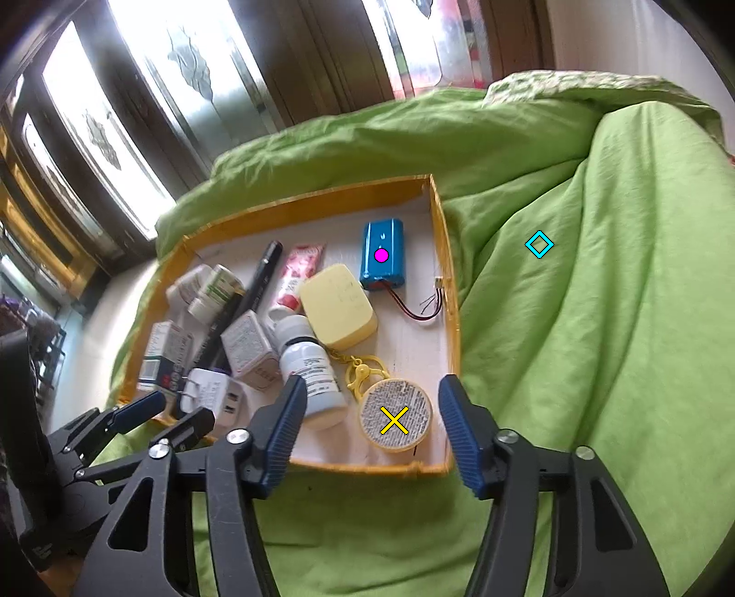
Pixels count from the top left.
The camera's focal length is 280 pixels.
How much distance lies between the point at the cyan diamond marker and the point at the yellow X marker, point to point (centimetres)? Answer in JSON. {"value_cm": 16.6}
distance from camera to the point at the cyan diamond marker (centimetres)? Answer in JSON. {"value_cm": 18.5}
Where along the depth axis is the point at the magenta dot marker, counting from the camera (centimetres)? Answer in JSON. {"value_cm": 21.7}
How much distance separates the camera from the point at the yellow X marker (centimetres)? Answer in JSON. {"value_cm": 13.8}
